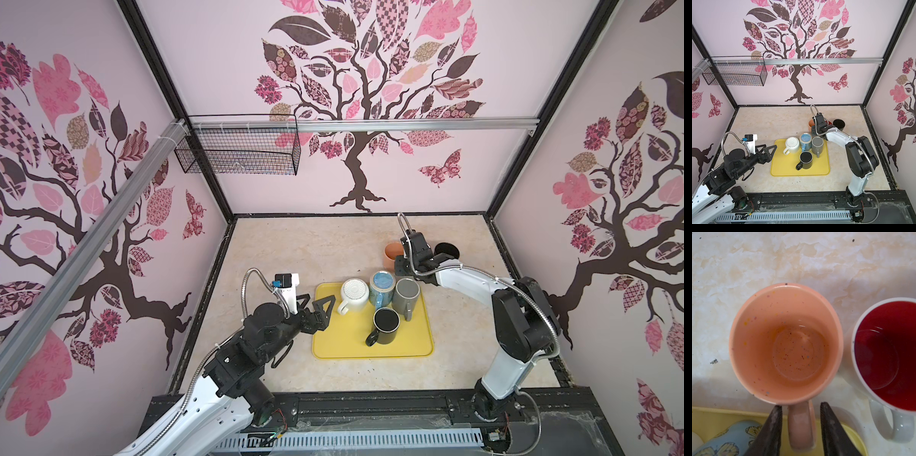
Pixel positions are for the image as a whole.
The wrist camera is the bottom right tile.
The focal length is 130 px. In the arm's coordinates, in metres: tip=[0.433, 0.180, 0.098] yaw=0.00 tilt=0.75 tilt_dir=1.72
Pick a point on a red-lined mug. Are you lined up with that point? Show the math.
Red-lined mug: at (907, 356)
Going straight down, the gripper lands at: (799, 409)
Gap right in the image ≈ 0.120 m
Gap up in the image ≈ 0.043 m
Image right, in the arm's axes = (cos(yaw), sin(yaw)) = (cos(0.00), sin(0.00)) = (1.000, 0.000)
Image up, in the arm's axes = (-sin(yaw), cos(yaw)) = (0.000, 1.000)
Move = gap right × image right + gap up × image up = 0.120 × (1.000, 0.000) + 0.043 × (0.000, 1.000) = (0.120, 0.043) m
New position = tip + move = (0.433, 0.180) + (0.120, 0.043) = (0.553, 0.223) m
Distance to move = √(0.120² + 0.043²) = 0.127 m
Lined up (within 0.02 m)? 0.127 ≥ 0.02, so no
